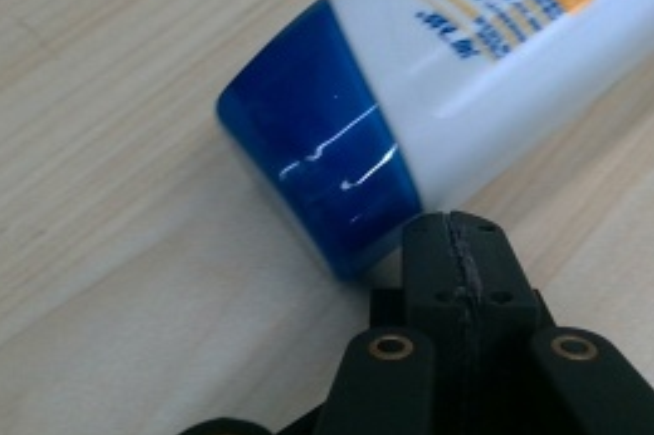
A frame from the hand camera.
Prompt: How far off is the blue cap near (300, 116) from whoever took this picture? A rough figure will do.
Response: about 10 cm

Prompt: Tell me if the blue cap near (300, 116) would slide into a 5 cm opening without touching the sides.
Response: yes

